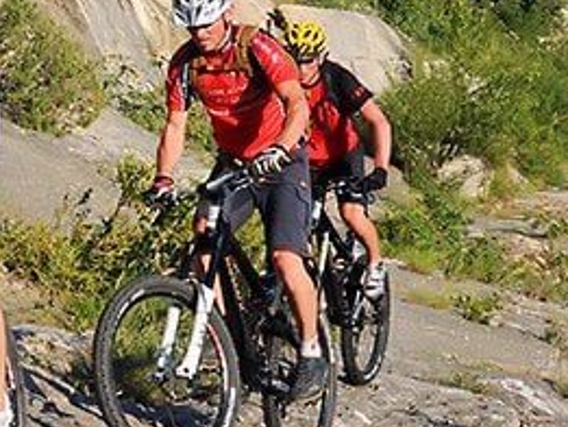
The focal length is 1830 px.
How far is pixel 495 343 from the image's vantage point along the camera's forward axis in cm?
1338

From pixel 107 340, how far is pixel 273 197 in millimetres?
1163

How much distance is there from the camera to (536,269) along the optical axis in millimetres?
19449

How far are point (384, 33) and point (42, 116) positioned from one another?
800 inches

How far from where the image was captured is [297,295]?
24.9 ft

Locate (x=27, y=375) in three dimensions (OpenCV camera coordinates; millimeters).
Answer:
(-1114, 706, 7892)

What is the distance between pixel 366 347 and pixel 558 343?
13.5 feet

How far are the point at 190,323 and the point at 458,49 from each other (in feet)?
113

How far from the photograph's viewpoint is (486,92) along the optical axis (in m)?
31.8

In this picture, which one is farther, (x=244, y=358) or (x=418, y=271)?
(x=418, y=271)

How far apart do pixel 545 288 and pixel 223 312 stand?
10.8m

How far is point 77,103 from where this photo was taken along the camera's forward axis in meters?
19.9

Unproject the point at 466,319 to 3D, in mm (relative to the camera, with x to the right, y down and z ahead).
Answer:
(1393, 811, 14345)

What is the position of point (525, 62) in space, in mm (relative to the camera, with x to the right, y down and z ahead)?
(5163, -3267, 40199)

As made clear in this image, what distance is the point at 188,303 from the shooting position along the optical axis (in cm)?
715

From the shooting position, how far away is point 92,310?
9.72 meters

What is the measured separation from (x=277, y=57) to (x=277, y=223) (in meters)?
0.71

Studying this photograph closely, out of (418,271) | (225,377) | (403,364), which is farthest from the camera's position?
(418,271)

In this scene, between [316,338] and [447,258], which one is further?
[447,258]

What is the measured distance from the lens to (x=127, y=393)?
7.15 m

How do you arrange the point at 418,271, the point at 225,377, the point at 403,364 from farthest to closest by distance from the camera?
1. the point at 418,271
2. the point at 403,364
3. the point at 225,377

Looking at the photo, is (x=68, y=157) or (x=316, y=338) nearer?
(x=316, y=338)

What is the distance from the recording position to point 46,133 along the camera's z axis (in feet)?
62.2
